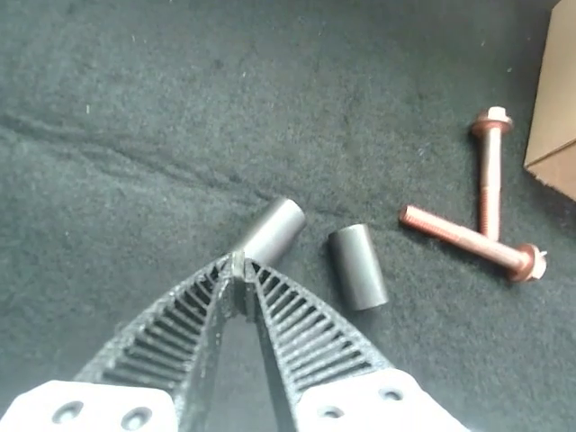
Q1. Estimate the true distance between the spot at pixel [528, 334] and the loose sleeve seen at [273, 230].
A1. ~4.9 inches

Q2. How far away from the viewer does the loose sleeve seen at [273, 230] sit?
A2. ~6.0 inches

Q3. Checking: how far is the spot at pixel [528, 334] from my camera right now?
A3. ~7.1 inches

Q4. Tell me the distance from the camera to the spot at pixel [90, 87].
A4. ~6.7 inches

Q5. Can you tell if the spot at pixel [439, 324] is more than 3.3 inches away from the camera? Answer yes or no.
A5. yes

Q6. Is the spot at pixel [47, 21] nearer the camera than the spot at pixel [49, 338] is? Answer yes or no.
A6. no

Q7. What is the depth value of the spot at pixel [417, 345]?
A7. ~6.5 inches

